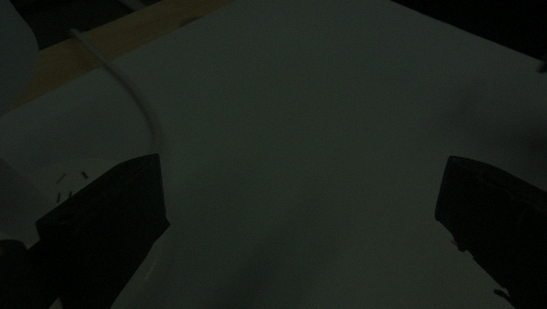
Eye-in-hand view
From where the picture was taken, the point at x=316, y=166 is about 24.7 centimeters away.
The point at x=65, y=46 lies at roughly 33.4 centimeters from the camera.
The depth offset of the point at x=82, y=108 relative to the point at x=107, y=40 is -8.5 centimeters.
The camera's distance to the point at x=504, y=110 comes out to 31.6 centimeters.
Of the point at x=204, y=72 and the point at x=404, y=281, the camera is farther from the point at x=204, y=72.
